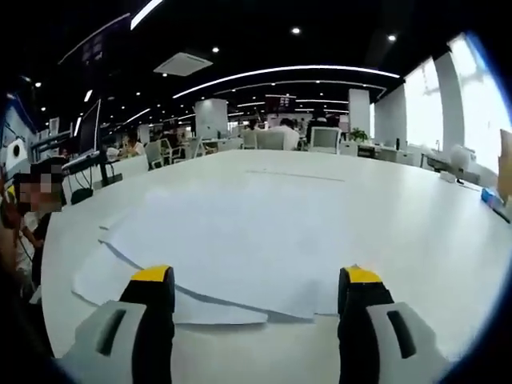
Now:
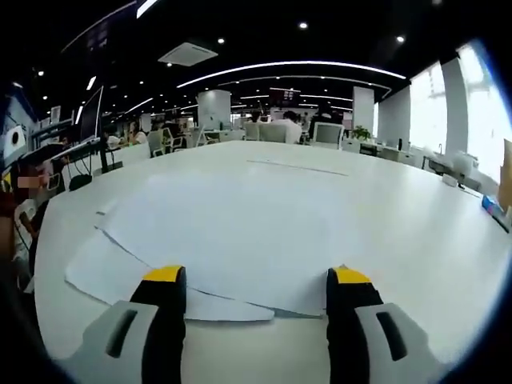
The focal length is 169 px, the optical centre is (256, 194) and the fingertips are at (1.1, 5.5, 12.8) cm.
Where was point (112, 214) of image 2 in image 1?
[115, 229]
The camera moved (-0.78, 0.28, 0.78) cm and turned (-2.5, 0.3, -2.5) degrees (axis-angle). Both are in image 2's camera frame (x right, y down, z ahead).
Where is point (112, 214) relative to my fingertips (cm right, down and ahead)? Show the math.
Same point in image 1: (115, 229)
Lens distortion: too large to triangulate
Estimated depth ≈ 18.9 cm
Right of the camera ≈ -22.3 cm
Down from the camera ≈ 3.1 cm
From the fingertips = (right, down, depth) − fingertips = (-22.3, 3.1, 18.9) − (1.1, 5.5, 12.8) = (-23.4, -2.4, 6.1) cm
Between the fingers? no
